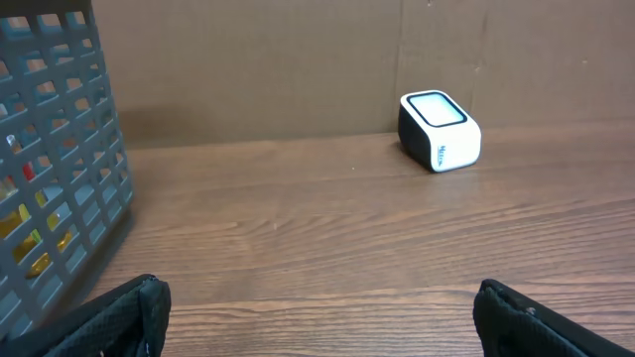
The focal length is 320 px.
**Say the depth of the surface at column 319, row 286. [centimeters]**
Somewhere near 31.0 cm.

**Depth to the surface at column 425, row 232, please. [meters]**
0.369 m, roughly.

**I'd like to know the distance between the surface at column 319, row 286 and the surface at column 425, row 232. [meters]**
Estimated: 0.141 m.

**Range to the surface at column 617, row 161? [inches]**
19.1 in.

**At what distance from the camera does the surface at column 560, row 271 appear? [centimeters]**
31.0 cm, roughly.

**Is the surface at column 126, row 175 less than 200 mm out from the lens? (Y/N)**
N.

